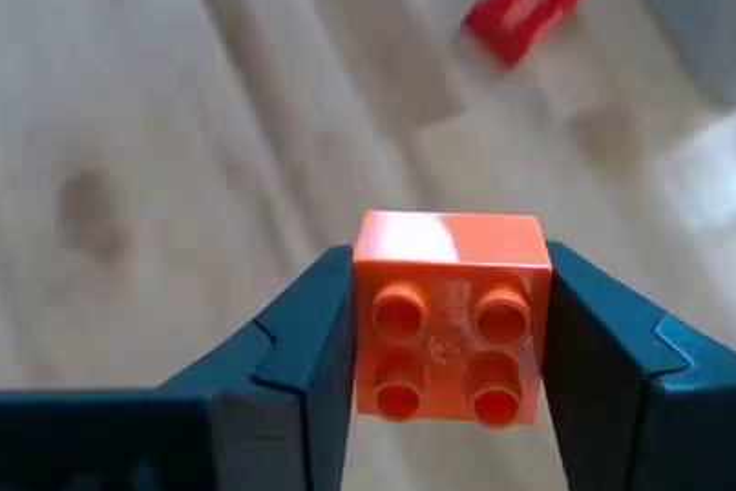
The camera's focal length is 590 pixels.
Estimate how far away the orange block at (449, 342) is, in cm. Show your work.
Real size ≈ 3.5 cm
Edge pixels: (447, 421), (453, 214)
Size in the image = √((453 − 447)² + (421 − 214)²) = 207 px
Distance = focal length × real size ÷ size in the image = 590 × 3.5 ÷ 207 = 10.0 cm
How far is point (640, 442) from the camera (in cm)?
6.1
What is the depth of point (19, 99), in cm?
20.2
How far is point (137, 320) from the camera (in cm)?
18.9
